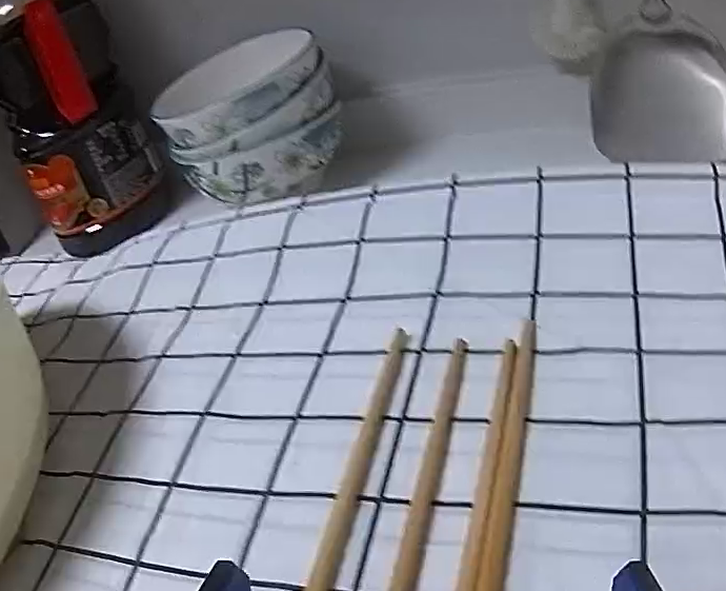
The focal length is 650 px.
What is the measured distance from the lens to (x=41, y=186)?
1.431 ft

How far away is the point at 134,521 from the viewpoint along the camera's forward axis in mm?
248

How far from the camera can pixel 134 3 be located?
457mm

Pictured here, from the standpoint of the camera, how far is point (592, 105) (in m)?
0.36

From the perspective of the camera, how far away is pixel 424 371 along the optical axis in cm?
27.3

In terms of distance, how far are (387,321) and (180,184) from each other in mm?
291

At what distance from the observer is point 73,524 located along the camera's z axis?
25.5cm

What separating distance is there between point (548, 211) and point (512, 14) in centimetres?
17.4

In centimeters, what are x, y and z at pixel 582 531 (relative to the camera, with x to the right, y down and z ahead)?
(7.2, 7.6, 19.4)

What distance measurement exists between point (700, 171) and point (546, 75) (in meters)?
0.16

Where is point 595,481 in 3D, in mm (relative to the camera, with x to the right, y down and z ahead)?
(80, 63, 207)

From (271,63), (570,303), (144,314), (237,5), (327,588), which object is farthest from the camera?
(237,5)

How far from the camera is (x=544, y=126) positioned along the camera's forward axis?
1.452ft

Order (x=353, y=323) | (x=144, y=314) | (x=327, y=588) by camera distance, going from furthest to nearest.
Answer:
(x=144, y=314) → (x=353, y=323) → (x=327, y=588)

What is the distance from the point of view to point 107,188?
444mm

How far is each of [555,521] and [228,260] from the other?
248 mm

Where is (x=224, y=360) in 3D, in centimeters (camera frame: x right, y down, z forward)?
(-6.9, 3.1, 31.6)

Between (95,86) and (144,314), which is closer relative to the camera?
(144,314)

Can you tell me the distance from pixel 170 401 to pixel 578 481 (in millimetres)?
192

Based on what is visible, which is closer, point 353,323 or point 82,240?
point 353,323

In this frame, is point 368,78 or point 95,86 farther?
point 368,78

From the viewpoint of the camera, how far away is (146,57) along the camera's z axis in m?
0.48

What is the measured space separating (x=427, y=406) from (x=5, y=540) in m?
0.20
